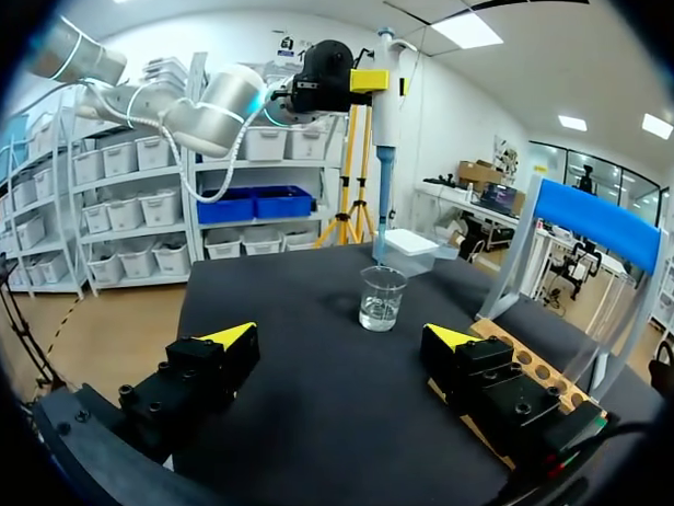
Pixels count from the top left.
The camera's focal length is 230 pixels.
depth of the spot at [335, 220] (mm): 1784
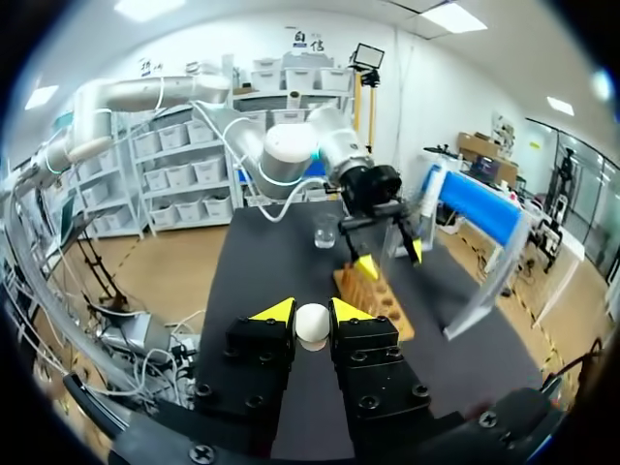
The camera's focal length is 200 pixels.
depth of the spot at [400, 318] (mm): 280
